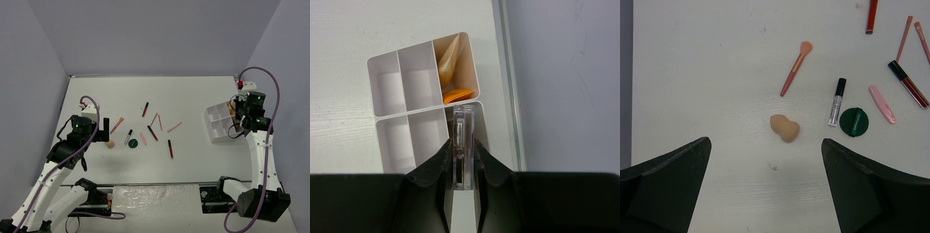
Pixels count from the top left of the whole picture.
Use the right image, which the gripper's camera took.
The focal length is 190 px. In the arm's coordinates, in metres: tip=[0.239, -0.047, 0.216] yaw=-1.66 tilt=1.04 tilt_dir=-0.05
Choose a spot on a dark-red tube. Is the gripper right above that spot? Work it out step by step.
Dark-red tube: at (908, 84)
Where the gripper would land: (777, 146)
Gap right in the picture ≈ 0.237 m
Gap up in the picture ≈ 0.110 m
Picture right, in the arm's axes = (cos(yaw), sin(yaw)) = (cos(-1.66), sin(-1.66)) = (-0.089, -0.996)
Picture up, in the arm's axes = (-sin(yaw), cos(yaw)) = (0.996, -0.089)
Move = gap right * picture right + gap up * picture up = 0.237 * (-0.089, -0.996) + 0.110 * (0.996, -0.089) = (0.088, -0.246) m
Target = tip + move = (0.239, -0.047) + (0.088, -0.246) = (0.327, -0.293) m
Distance to move = sqrt(0.088^2 + (-0.246)^2) = 0.261 m
Lined up (within 0.02 m)? 0.261 >= 0.02, so no
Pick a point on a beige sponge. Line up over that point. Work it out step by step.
Beige sponge: at (785, 127)
Where the gripper would land: (777, 146)
Gap right in the picture ≈ 0.014 m
Gap up in the picture ≈ 0.030 m
Picture right, in the arm's axes = (cos(yaw), sin(yaw)) = (cos(-1.66), sin(-1.66)) = (-0.089, -0.996)
Picture up, in the arm's axes = (-sin(yaw), cos(yaw)) = (0.996, -0.089)
Move = gap right * picture right + gap up * picture up = 0.014 * (-0.089, -0.996) + 0.030 * (0.996, -0.089) = (0.029, -0.017) m
Target = tip + move = (0.239, -0.047) + (0.029, -0.017) = (0.268, -0.064) m
Distance to move = sqrt(0.029^2 + (-0.017)^2) = 0.034 m
Lined up to begin with (within 0.02 m)? 0.034 >= 0.02, so no
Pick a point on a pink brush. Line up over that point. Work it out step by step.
Pink brush: at (795, 67)
Where the gripper would land: (777, 146)
Gap right in the picture ≈ 0.034 m
Gap up in the picture ≈ 0.147 m
Picture right, in the arm's axes = (cos(yaw), sin(yaw)) = (cos(-1.66), sin(-1.66)) = (-0.089, -0.996)
Picture up, in the arm's axes = (-sin(yaw), cos(yaw)) = (0.996, -0.089)
Move = gap right * picture right + gap up * picture up = 0.034 * (-0.089, -0.996) + 0.147 * (0.996, -0.089) = (0.143, -0.047) m
Target = tip + move = (0.239, -0.047) + (0.143, -0.047) = (0.382, -0.094) m
Distance to move = sqrt(0.143^2 + (-0.047)^2) = 0.151 m
Lined up to begin with (within 0.02 m)? 0.151 >= 0.02, so no
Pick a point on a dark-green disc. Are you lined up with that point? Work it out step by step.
Dark-green disc: at (855, 121)
Where the gripper would land: (777, 146)
Gap right in the picture ≈ 0.139 m
Gap up in the picture ≈ 0.044 m
Picture right, in the arm's axes = (cos(yaw), sin(yaw)) = (cos(-1.66), sin(-1.66)) = (-0.089, -0.996)
Picture up, in the arm's axes = (-sin(yaw), cos(yaw)) = (0.996, -0.089)
Move = gap right * picture right + gap up * picture up = 0.139 * (-0.089, -0.996) + 0.044 * (0.996, -0.089) = (0.031, -0.142) m
Target = tip + move = (0.239, -0.047) + (0.031, -0.142) = (0.270, -0.189) m
Distance to move = sqrt(0.031^2 + (-0.142)^2) = 0.145 m
Lined up (within 0.02 m)? 0.145 >= 0.02, so no
